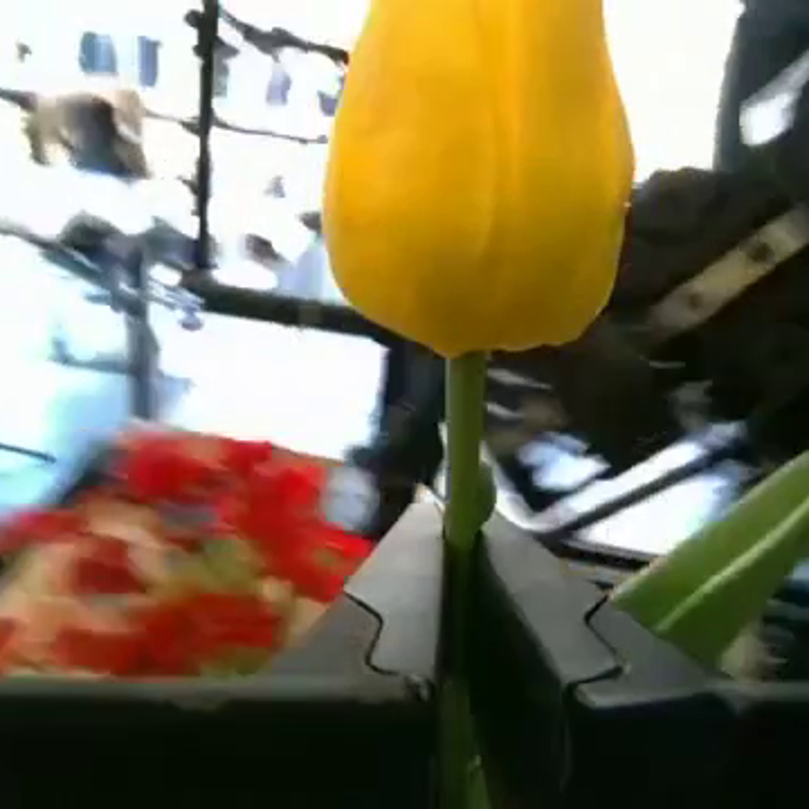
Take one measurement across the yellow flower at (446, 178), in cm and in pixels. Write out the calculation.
True size ≈ 3.7 cm
Edge pixels: (326, 178), (632, 178)
Size in pixels = 632 - 326 = 306 px
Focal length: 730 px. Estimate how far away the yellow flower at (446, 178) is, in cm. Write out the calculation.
Depth = focal length * true size / size in pixels = 730 * 3.7 / 306 = 8.8 cm
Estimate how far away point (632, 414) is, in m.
0.204
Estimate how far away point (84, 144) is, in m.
2.653
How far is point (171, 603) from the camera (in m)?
0.284
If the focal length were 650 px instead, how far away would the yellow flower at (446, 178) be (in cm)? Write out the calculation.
Depth = focal length * true size / size in pixels = 650 * 3.7 / 306 = 7.9 cm
